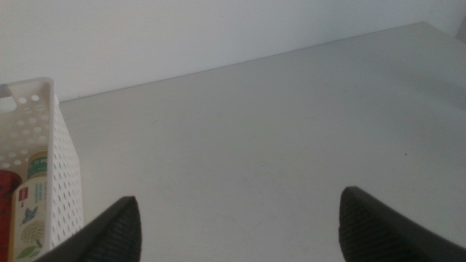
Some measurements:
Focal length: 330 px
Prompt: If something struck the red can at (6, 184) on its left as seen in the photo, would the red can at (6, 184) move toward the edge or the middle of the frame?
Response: the middle

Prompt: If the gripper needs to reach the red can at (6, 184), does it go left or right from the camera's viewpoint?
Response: left

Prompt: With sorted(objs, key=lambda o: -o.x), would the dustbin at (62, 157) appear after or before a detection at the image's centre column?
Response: after

